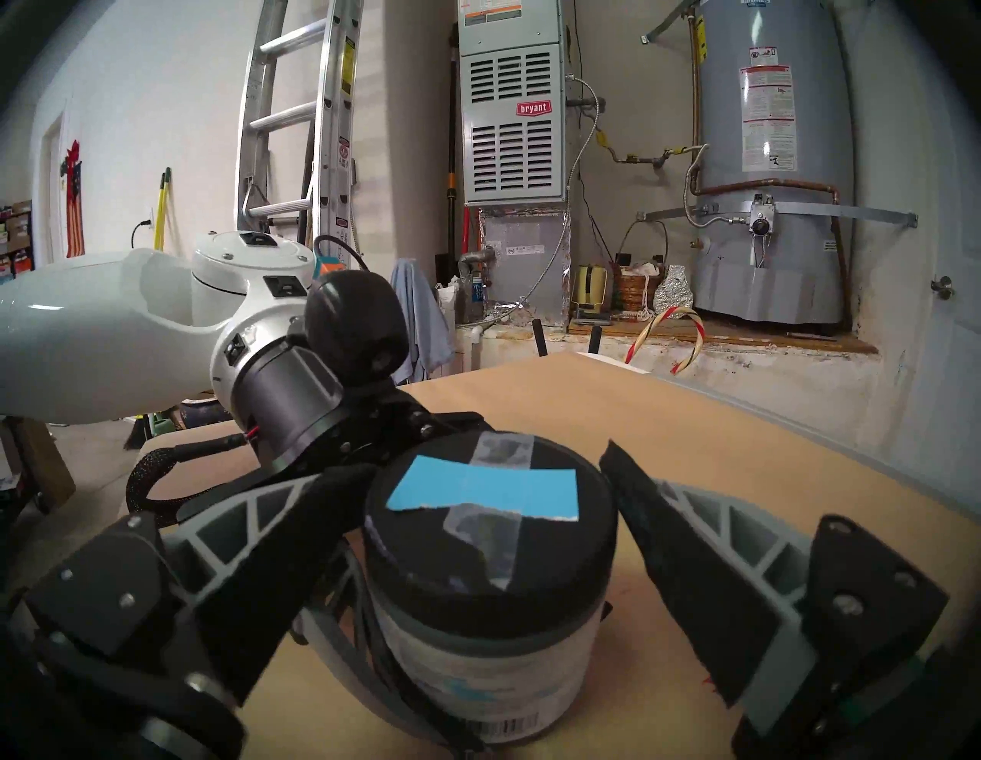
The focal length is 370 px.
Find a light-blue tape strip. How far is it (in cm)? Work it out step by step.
Position in the image: (483, 490)
Edge pixels: (398, 482), (577, 493)
Apparent size = √((577 − 398)² + (493 − 482)²) = 179 px
True size ≈ 4.8 cm
Distance = focal length × true size ÷ apparent size = 370 × 4.8 ÷ 179 = 9.9 cm
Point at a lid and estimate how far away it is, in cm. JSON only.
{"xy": [489, 563], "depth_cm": 7.9}
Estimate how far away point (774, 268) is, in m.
1.162
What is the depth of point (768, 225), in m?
1.096
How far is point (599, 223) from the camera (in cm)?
181.6
